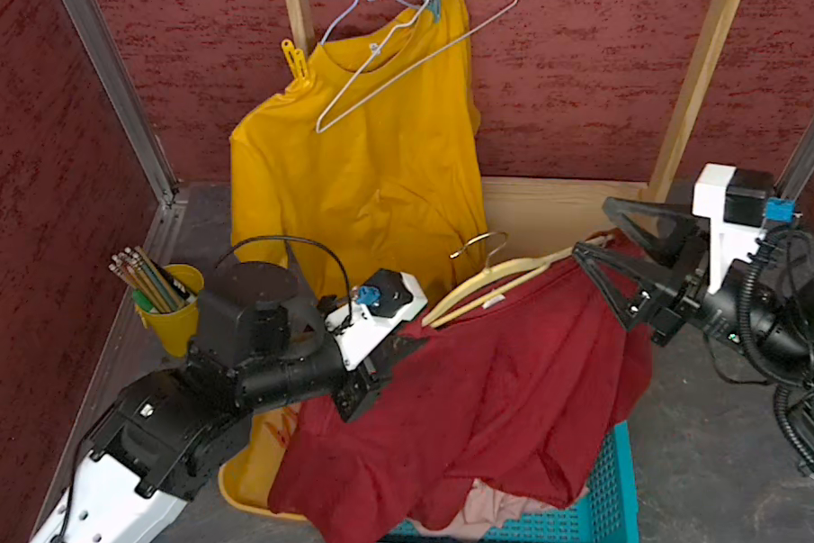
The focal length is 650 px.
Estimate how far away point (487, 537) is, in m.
0.827
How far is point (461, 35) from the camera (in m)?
0.916
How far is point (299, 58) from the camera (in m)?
0.725
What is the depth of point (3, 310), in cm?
82.1
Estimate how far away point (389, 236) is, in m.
1.041
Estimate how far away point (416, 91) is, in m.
0.960
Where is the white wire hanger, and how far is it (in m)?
(457, 39), 0.917 m
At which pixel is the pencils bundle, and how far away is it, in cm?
(138, 268), 89.5 cm
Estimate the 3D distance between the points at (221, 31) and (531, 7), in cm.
47.8
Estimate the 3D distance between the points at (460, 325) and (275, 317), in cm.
21.8
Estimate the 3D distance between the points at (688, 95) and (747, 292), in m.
0.455
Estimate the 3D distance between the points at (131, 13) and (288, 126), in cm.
42.8
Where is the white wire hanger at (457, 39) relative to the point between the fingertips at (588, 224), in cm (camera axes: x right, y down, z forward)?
-10.6, -27.5, 37.0
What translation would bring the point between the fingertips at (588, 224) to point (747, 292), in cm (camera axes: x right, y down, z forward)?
11.0, 5.3, -5.1
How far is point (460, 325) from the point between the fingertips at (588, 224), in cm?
17.6
